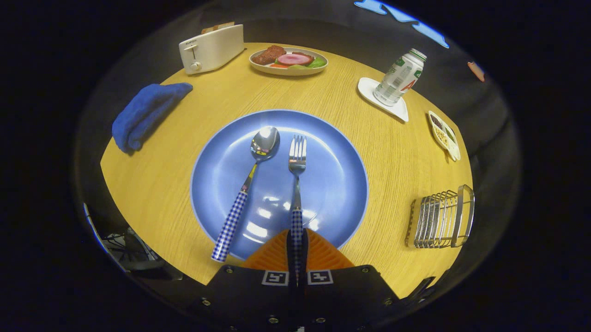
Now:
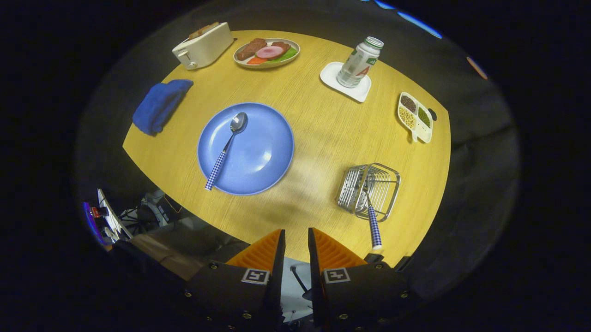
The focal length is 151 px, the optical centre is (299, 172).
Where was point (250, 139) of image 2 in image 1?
[290, 172]
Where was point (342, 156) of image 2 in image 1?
[406, 187]
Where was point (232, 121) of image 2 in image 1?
[254, 140]
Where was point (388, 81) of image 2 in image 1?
[412, 100]
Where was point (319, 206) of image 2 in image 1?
[389, 254]
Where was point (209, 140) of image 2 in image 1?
[215, 167]
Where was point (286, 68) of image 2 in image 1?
[316, 78]
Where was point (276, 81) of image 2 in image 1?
[309, 92]
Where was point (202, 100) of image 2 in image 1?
[203, 108]
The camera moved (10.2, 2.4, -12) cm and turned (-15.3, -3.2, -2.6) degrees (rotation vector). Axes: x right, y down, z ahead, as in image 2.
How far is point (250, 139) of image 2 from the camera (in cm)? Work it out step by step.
Match in image 1: (290, 172)
Lens distortion: too large to triangulate
Estimated depth ≈ 30.4 cm
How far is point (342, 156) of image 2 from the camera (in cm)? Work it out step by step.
Match in image 1: (406, 187)
Lens distortion: too large to triangulate
Estimated depth ≈ 32.1 cm
